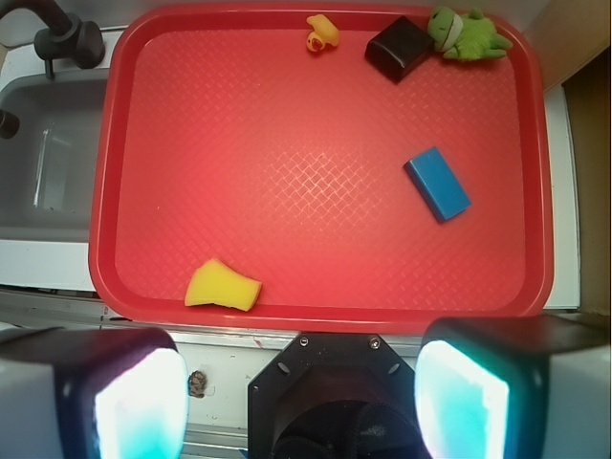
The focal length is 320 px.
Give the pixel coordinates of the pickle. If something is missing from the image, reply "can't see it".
can't see it
Tell me the distance from the viewpoint to the yellow sponge wedge. I need it in mm. Digits only. If something is missing from the image, reply "can't see it".
265
Estimate the real-world distance between the point at x=337, y=120 and the green plush frog at x=466, y=35. I need it in mm. Digits only. If something is missing from the image, reply "can't see it".
140
i need the depth for the yellow duck
I need it in mm. Digits only. If something is missing from the image, reply "can't see it".
284
Find the depth of the point at x=21, y=162. I need it in mm. Digits only.
317
Along the viewing direction, how far away is the red tray at x=288, y=301? I need it in mm. Digits only. If something is missing from the image, reply "can't see it".
283
If I'm looking through this camera, how far away is the point at x=340, y=114? I need it in mm. Digits only.
296
